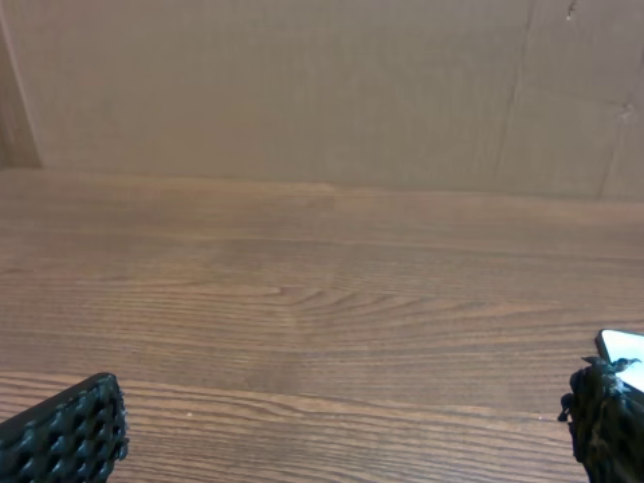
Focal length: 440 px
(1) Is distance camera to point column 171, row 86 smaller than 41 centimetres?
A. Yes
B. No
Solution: B. No
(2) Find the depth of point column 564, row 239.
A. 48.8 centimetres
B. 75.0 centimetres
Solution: A. 48.8 centimetres
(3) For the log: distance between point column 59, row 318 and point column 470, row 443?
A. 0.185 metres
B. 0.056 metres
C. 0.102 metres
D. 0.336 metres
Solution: D. 0.336 metres
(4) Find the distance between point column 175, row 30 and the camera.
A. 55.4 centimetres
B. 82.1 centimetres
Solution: A. 55.4 centimetres
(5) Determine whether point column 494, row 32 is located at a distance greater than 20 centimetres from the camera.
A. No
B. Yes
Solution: B. Yes
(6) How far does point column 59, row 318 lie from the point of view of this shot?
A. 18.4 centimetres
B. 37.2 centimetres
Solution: B. 37.2 centimetres
